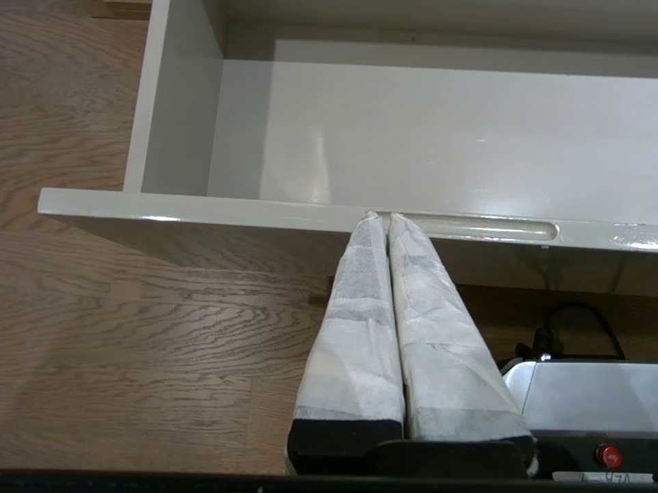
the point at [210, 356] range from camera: 87.9 cm
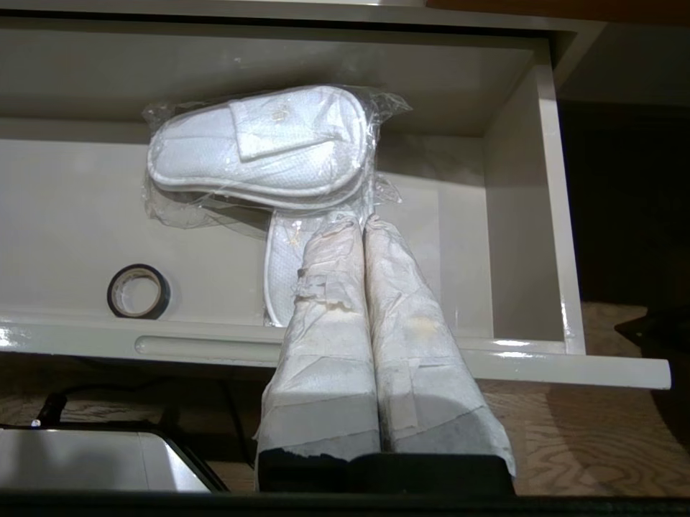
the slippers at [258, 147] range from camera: 45.3 cm
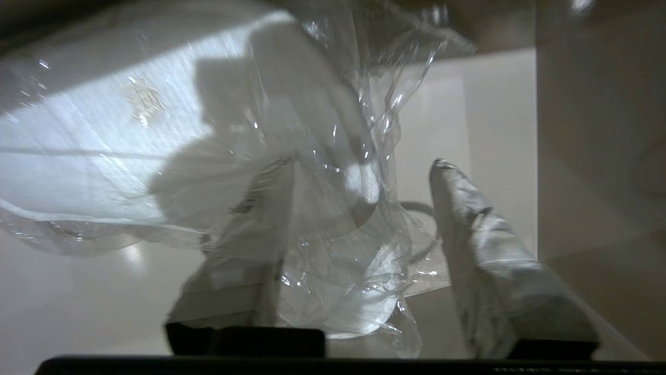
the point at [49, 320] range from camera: 28.2 cm
